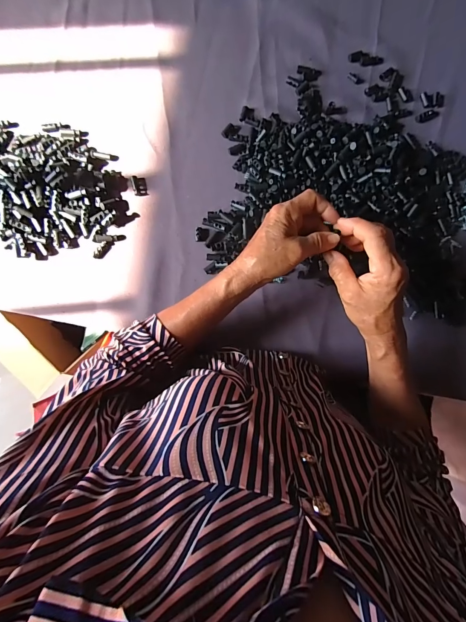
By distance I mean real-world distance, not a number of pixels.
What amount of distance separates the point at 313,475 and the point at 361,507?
0.04 meters

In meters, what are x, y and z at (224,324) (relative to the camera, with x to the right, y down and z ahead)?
(-0.011, 0.016, 0.410)

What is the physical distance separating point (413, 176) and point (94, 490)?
473mm

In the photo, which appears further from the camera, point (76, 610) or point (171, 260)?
point (171, 260)

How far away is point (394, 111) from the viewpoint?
16.39 inches

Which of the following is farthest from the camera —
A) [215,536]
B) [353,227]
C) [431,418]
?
[431,418]

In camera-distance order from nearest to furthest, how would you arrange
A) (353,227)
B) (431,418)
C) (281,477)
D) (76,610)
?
(76,610) < (281,477) < (353,227) < (431,418)

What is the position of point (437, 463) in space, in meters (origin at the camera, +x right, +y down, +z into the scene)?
(0.226, 0.167, 0.348)

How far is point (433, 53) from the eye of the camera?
1.390ft

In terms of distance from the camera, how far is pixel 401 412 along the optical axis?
34.9 centimetres

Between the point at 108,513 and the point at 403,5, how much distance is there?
660 millimetres

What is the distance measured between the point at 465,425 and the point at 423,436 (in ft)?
1.21

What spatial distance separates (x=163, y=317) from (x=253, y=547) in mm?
224

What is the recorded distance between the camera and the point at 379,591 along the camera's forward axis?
0.558 feet

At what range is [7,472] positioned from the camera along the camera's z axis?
0.669 ft

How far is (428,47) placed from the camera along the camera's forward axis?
1.389ft

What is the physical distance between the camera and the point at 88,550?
0.16 m

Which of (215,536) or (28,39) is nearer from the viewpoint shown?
(215,536)

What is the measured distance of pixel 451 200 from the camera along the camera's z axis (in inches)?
16.62

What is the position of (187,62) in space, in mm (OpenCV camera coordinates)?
(-59, -327, 407)

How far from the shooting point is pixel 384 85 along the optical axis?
418mm

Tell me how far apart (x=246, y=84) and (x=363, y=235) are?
276 mm

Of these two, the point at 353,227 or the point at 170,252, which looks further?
the point at 170,252
